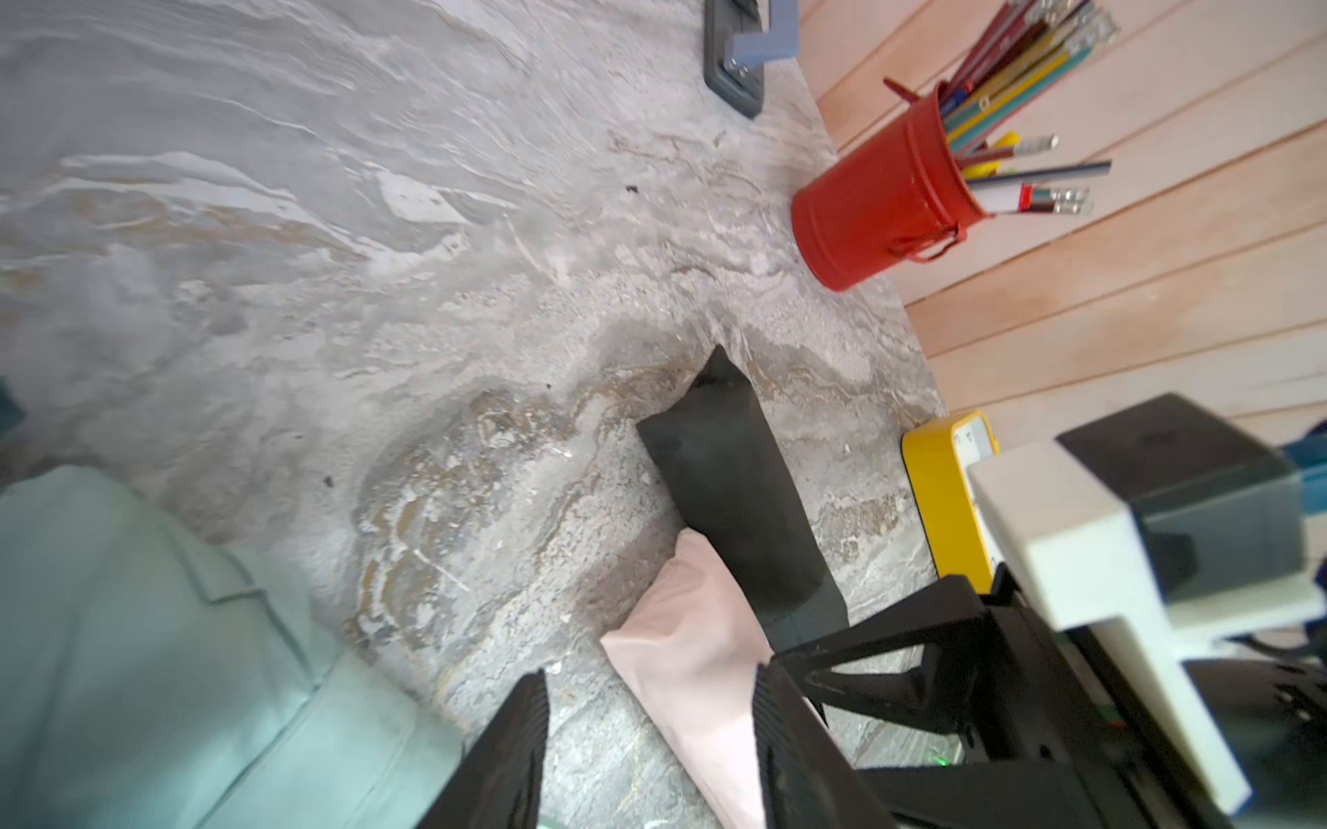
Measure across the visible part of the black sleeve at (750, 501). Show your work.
Actual size ≈ 6.2 cm
Edges: (693, 530), (793, 480)
Size in pixels = √((793 − 693)² + (530 − 480)²) = 112 px
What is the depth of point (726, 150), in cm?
34.9
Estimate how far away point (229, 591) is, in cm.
12.2
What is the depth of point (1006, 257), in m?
0.478
